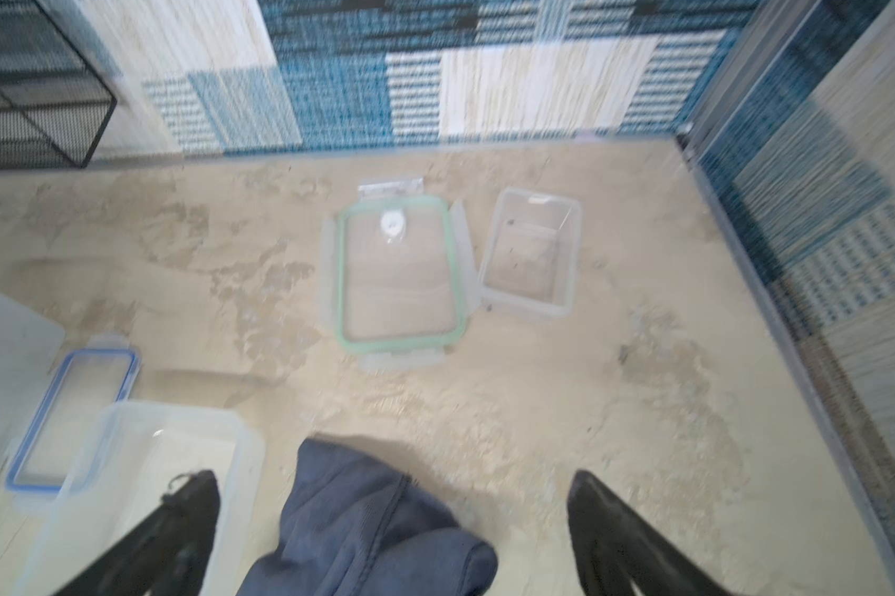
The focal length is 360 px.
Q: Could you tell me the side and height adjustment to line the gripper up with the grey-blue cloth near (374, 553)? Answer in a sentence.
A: The lateral and vertical move bringing the gripper in line with the grey-blue cloth is 1.5 centimeters to the left and 17.0 centimeters down.
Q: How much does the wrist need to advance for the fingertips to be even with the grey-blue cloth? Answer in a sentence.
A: The approach depth from the fingertips to the grey-blue cloth is about 8.3 centimeters.
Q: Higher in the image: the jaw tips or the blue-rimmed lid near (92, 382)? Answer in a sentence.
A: The blue-rimmed lid near (92, 382) is higher in the image.
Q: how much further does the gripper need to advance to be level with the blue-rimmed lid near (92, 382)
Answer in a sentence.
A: In the gripper's forward direction, the gap from the tips to the blue-rimmed lid measures 24.6 centimeters.
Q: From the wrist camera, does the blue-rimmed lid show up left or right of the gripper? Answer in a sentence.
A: To grasp the blue-rimmed lid, the jaws have to slide left.
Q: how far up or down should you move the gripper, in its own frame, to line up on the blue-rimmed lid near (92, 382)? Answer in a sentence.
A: The up/down offset of the blue-rimmed lid near (92, 382) from the tool axis, in the gripper frame, is 16.6 centimeters down.
